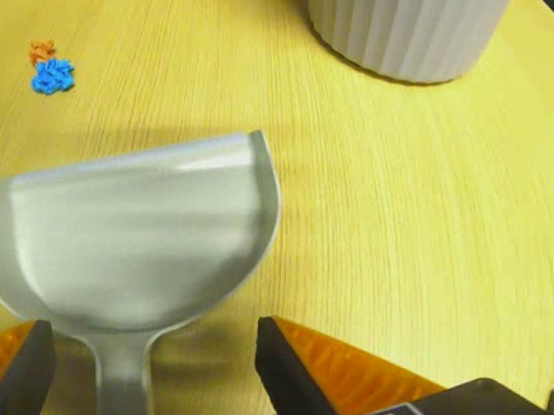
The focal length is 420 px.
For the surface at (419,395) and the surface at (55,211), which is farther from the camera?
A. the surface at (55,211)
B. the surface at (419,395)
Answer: A.
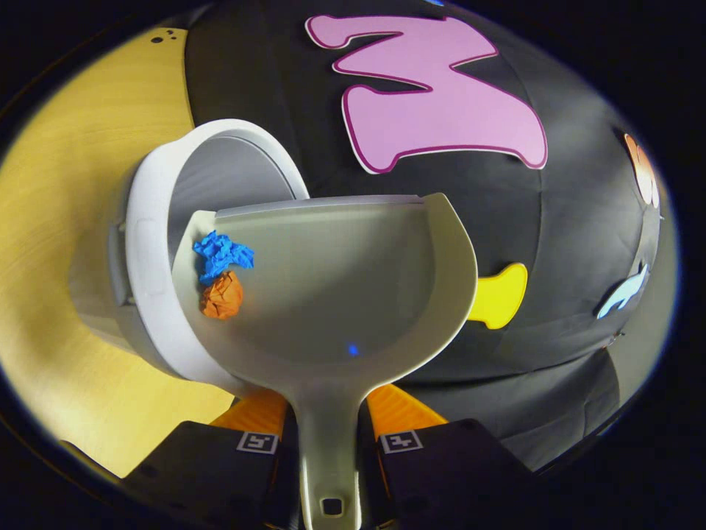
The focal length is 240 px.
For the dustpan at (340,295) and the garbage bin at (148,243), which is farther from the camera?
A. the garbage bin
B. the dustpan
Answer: B.
